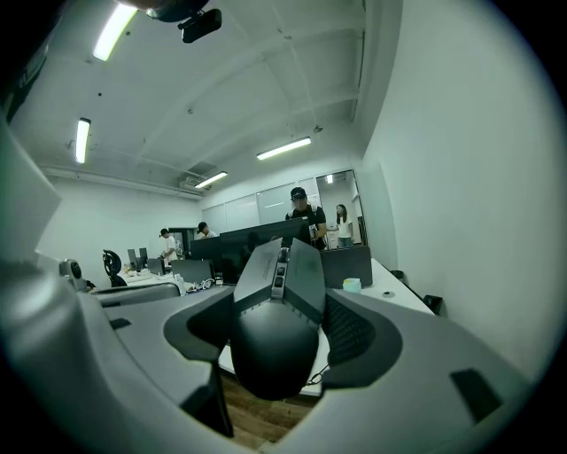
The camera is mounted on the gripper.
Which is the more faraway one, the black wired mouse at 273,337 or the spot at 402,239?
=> The spot at 402,239.
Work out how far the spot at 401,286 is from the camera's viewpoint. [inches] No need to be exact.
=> Approx. 22 inches.
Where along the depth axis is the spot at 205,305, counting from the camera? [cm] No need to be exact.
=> Approx. 6 centimeters.
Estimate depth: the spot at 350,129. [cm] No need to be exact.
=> Approx. 275 centimeters.
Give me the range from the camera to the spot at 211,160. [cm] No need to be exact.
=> Approx. 356 centimeters.
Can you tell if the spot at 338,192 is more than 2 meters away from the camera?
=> Yes.
